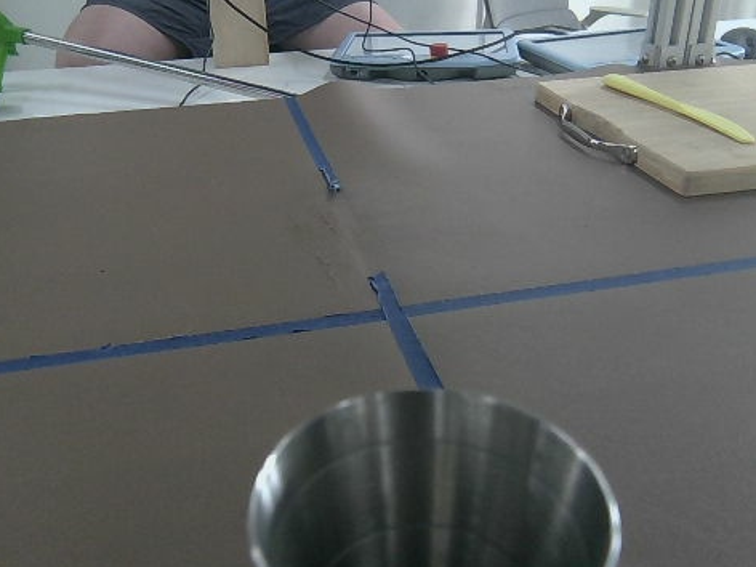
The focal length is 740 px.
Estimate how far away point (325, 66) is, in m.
1.261
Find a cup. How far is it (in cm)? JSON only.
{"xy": [446, 521], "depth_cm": 19.4}
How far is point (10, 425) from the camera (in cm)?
29.5
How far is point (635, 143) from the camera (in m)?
0.522
